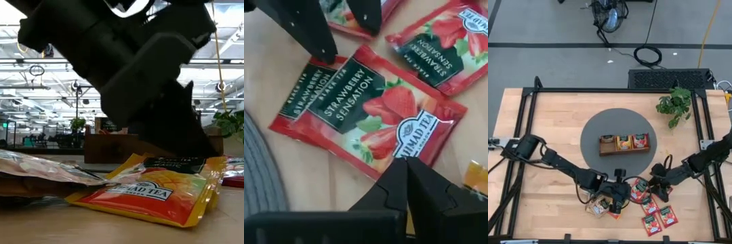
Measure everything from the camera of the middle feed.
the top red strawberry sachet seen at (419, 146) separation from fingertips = 1.5 centimetres.
